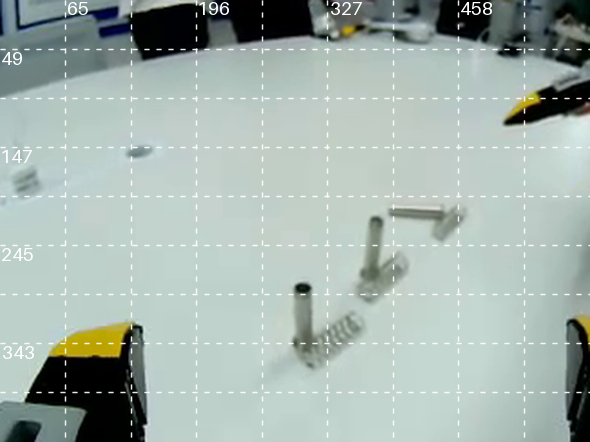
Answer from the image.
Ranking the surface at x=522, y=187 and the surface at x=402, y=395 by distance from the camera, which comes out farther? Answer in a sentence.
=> The surface at x=522, y=187 is more distant.
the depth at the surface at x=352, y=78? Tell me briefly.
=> 0.827 m or so.
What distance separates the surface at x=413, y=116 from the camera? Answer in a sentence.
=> It's 0.626 m away.
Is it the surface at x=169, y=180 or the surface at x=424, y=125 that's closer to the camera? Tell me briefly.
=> The surface at x=169, y=180, I think.
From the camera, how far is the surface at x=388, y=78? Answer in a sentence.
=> The depth is 0.838 m.
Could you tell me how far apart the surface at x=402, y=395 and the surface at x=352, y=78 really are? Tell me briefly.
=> 0.747 m
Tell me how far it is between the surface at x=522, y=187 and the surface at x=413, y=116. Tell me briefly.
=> Best guess: 0.258 m.
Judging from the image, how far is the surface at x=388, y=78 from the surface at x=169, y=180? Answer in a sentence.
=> They're about 0.612 m apart.
